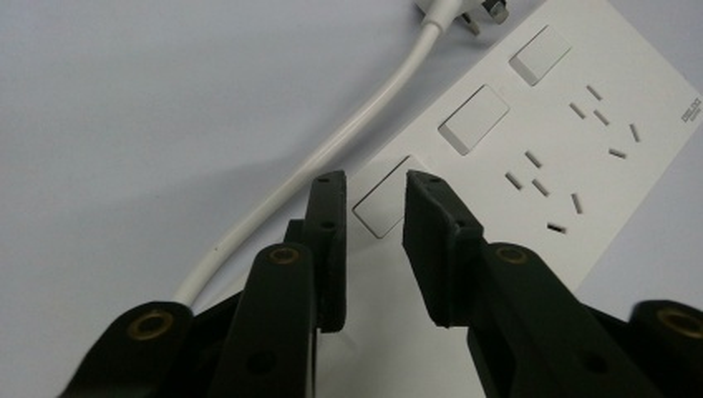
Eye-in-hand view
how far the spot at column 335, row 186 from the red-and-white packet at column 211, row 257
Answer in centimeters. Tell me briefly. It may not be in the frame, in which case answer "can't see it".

can't see it

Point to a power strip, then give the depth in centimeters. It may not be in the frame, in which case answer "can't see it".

column 531, row 166, 13.3 centimetres

